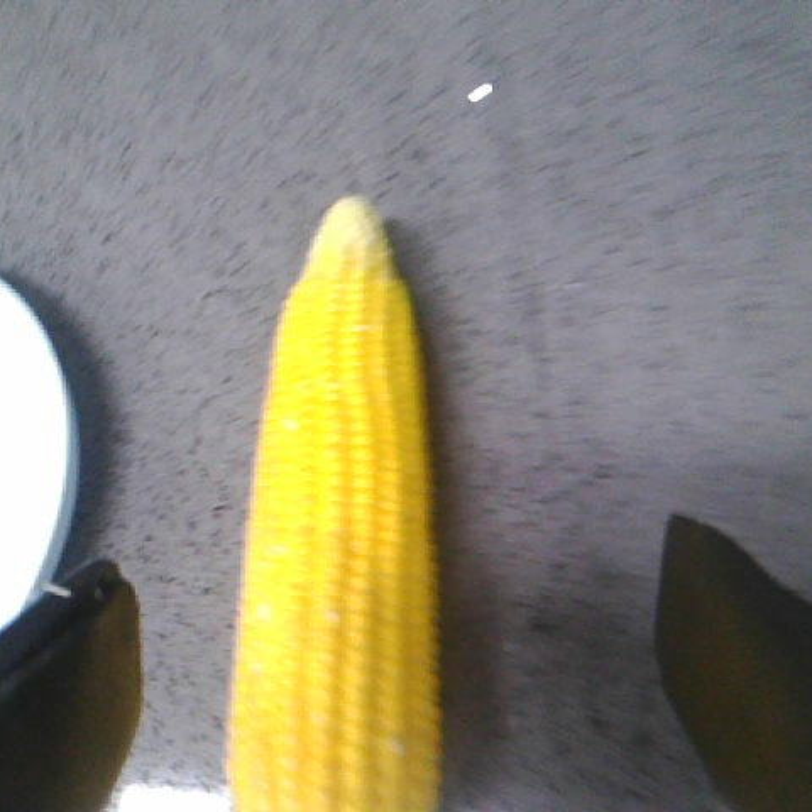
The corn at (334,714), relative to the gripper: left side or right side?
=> Left.
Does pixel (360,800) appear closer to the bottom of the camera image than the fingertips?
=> Yes.
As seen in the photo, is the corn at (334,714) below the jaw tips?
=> Yes.
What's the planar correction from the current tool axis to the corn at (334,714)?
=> Left by 15 mm, down by 65 mm.
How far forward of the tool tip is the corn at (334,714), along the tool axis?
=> 54 mm.
